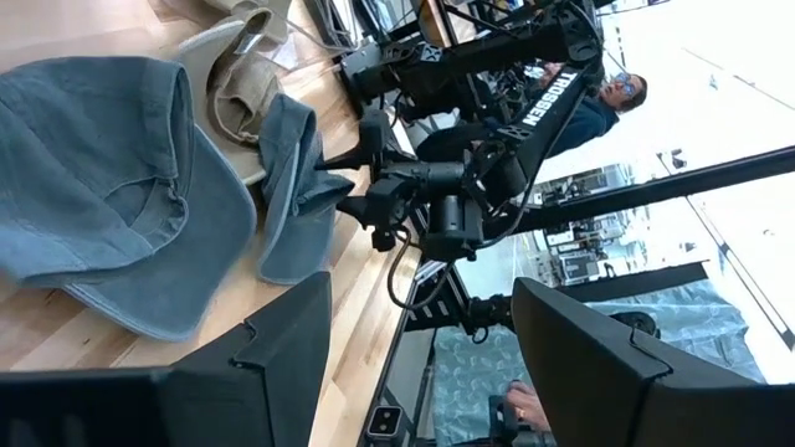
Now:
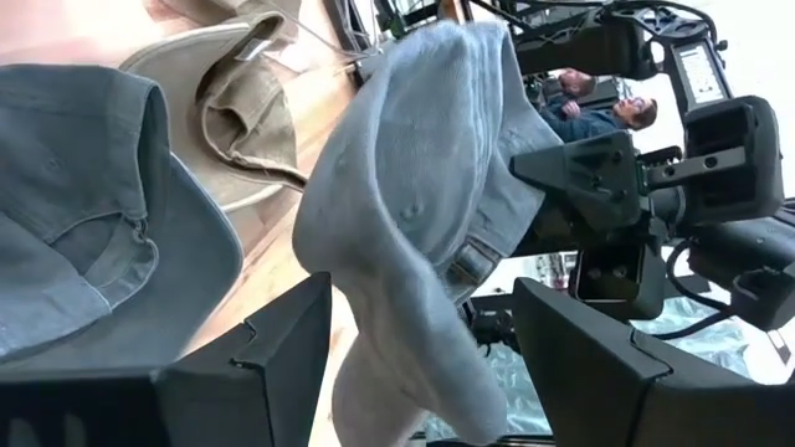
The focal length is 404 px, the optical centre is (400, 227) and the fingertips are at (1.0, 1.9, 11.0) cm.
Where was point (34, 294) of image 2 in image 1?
[96, 237]
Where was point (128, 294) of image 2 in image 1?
[166, 242]
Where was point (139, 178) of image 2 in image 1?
[172, 143]
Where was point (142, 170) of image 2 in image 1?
[173, 138]
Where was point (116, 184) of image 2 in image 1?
[152, 150]
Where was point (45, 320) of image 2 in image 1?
[107, 254]
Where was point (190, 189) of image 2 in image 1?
[212, 157]
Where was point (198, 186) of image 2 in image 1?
[218, 155]
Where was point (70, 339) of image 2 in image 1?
[126, 272]
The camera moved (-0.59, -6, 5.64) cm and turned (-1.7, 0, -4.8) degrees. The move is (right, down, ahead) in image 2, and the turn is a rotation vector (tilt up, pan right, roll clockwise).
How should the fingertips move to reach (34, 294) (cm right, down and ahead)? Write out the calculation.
Same point in image 1: (96, 237)
Lens distortion: small
With the camera's turn undone = (96, 237) rotated by (1.7, 0, 4.8) degrees = (97, 200)
Parallax in y = 200 − 294 = -94 px
Pixels from centre = 200 − 227 = -27 px
Depth = (focal length × move down − pixels from centre × move ahead) ÷ parallax = (404 × (-6) − (-27) × 5.64) ÷ (-94) = (-2424 − (-152.28)) ÷ (-94) = -2271.72 ÷ (-94) = 24.2 cm
Right of the camera ≈ -22.3 cm
Down from the camera ≈ 4.1 cm
Offset = (right, down, depth) − fingertips = (-22.3, 4.1, 24.2) − (1.0, 1.9, 11.0) = (-23.3, 2.2, 13.2) cm
If I closed now, would that point be between the fingertips? no
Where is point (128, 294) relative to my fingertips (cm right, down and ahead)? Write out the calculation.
Same point in image 1: (166, 242)
Lens distortion: small
With the camera's turn undone = (166, 242) rotated by (1.7, 0, 4.8) degrees = (166, 210)
Parallax in y = 210 − 294 = -84 px
Pixels from centre = 210 − 227 = -17 px
Depth = (focal length × move down − pixels from centre × move ahead) ÷ parallax = (404 × (-6) − (-17) × 5.64) ÷ (-84) = (-2424 − (-95.88)) ÷ (-84) = -2328.12 ÷ (-84) = 27.7 cm
Right of the camera ≈ -18.9 cm
Down from the camera ≈ 4.6 cm
Offset = (right, down, depth) − fingertips = (-18.9, 4.6, 27.7) − (1.0, 1.9, 11.0) = (-19.9, 2.7, 16.7) cm
If I closed now, would that point be between the fingertips? no
